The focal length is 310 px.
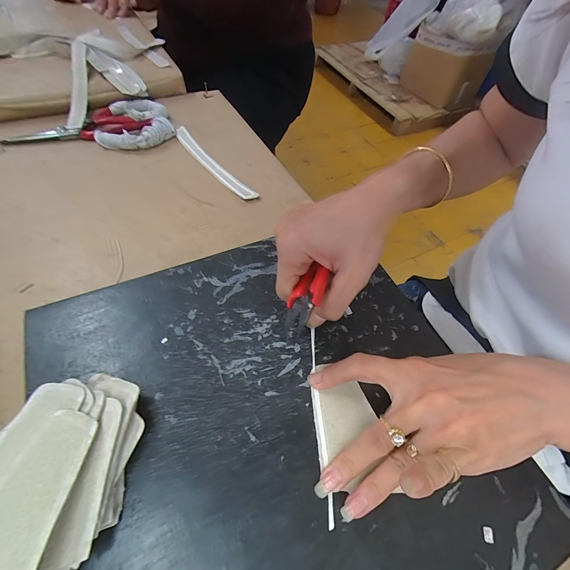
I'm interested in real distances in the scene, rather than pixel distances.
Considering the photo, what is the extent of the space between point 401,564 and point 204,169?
0.419 metres

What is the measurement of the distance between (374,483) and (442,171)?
243 mm

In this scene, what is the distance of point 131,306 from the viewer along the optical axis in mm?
257

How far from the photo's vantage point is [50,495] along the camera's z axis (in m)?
0.158

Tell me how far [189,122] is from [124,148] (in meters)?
0.104

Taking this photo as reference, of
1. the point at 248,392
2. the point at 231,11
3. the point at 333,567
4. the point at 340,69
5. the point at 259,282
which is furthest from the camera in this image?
the point at 340,69

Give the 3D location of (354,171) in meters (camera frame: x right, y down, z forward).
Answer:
(0.399, -0.651, 1.758)

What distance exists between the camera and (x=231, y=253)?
0.297 m

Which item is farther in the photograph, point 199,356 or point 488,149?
point 488,149

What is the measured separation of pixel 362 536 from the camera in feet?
0.604

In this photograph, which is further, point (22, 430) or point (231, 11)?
point (231, 11)

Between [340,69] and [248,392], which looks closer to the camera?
[248,392]

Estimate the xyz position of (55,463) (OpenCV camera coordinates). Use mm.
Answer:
(-125, 97, 167)

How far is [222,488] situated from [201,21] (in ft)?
3.005

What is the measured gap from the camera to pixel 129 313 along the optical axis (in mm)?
254

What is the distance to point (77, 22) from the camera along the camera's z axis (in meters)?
0.625

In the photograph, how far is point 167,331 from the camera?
247 mm

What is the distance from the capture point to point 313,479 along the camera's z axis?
0.198m

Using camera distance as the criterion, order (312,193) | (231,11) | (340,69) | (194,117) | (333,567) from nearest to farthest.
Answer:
(333,567)
(194,117)
(231,11)
(312,193)
(340,69)

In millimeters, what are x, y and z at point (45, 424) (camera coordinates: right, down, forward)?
(-142, 83, 181)

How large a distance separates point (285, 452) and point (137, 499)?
0.307 ft

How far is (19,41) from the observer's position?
47.3 centimetres

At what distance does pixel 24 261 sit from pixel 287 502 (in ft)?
1.058
